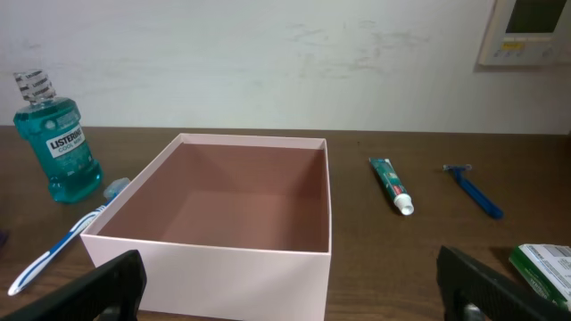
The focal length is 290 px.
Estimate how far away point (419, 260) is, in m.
0.31
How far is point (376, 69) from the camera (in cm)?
56.0
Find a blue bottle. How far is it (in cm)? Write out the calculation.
Position in the image: (46, 120)
Edge pixels: (24, 72), (87, 195)
Apparent size = √((87 - 24)² + (195 - 72)²) = 138 px
Physical size ≈ 17.6 cm
Distance from the camera = focal length · physical size / apparent size = 290 · 17.6 / 138 = 37.0 cm
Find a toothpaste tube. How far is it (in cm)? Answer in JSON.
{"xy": [401, 199], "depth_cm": 37.8}
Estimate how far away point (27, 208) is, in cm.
39.8
